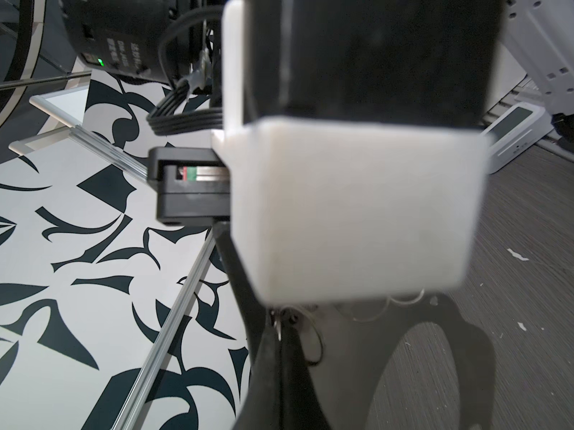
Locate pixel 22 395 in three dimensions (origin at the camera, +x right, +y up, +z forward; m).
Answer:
(-0.425, -0.271, 0.384)

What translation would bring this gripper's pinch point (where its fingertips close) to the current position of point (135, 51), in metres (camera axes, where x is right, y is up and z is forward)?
(-0.076, 0.128, 0.025)

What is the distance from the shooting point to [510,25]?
29.4 cm

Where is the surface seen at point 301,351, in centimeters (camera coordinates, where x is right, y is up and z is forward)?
(0.5, -4.2, 8.1)

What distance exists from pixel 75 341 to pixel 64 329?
0.030 metres

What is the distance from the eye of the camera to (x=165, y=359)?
539 millimetres

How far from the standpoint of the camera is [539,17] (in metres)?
0.272

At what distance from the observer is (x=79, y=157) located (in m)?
0.688

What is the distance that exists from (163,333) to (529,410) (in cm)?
62.5

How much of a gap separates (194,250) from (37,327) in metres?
0.371

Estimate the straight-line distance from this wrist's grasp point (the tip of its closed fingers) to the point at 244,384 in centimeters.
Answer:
63.2

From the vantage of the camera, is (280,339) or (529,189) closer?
(280,339)

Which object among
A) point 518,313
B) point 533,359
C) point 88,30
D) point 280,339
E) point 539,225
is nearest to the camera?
point 280,339

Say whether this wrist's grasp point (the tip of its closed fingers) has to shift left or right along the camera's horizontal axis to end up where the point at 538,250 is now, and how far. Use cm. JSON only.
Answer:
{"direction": "right", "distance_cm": 41.0}

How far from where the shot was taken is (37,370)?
0.409m

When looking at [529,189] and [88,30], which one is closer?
[88,30]

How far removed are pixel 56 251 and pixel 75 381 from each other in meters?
0.261

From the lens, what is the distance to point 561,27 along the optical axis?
0.274 m

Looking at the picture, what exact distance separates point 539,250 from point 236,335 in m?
0.665

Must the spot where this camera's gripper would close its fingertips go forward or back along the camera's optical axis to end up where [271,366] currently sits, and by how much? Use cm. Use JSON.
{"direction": "back", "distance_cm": 2.2}

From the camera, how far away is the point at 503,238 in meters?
0.457

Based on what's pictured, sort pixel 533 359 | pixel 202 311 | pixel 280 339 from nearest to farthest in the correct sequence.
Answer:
pixel 280 339
pixel 533 359
pixel 202 311

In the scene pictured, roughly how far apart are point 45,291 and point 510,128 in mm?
996

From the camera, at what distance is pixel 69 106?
2.756 ft

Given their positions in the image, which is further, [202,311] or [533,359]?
[202,311]

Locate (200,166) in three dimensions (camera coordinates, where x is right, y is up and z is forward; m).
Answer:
(-0.039, 0.021, 0.106)

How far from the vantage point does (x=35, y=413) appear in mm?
383
